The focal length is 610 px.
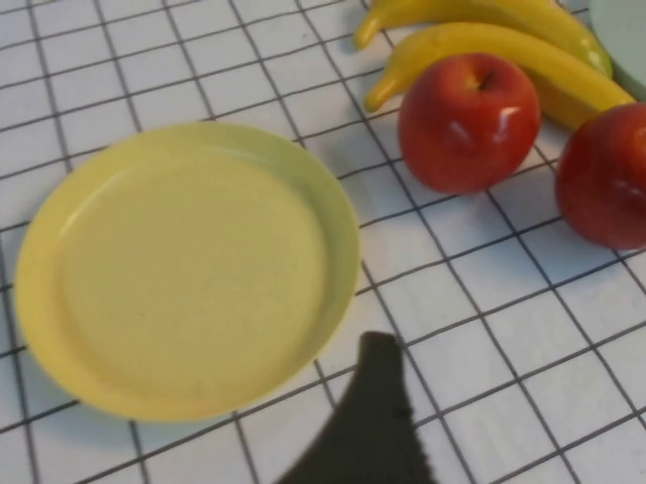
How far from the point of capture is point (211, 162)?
0.388 meters

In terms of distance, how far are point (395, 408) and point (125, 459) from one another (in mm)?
252

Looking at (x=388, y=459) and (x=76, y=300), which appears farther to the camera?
(x=76, y=300)

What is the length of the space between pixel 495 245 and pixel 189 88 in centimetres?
23.4

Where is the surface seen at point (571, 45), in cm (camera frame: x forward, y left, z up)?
(41.1, -16.9, 13.7)

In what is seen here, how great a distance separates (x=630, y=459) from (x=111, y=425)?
0.259 meters

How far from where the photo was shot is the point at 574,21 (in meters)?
0.416

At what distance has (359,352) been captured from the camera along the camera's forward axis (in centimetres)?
33.0

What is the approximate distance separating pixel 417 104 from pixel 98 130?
8.35 inches

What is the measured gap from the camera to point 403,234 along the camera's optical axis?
36.9 cm

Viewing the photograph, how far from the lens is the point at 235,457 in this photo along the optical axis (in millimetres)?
302

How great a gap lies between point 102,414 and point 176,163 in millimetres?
159

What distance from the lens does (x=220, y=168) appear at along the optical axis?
1.269ft

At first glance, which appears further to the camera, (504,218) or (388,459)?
(504,218)

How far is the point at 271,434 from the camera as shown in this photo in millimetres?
308

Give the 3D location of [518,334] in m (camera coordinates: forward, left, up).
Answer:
(0.337, -0.110, -0.046)

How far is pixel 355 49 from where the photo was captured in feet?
1.481

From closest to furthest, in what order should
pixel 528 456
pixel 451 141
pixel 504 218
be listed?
pixel 528 456 < pixel 451 141 < pixel 504 218

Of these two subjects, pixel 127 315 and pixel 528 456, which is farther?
pixel 127 315

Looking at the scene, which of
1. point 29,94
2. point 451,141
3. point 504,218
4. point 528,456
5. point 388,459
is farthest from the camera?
point 29,94

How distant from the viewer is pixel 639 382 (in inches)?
12.72

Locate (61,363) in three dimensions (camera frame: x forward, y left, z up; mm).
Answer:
(311, 130, -58)

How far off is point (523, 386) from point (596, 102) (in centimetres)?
18.6
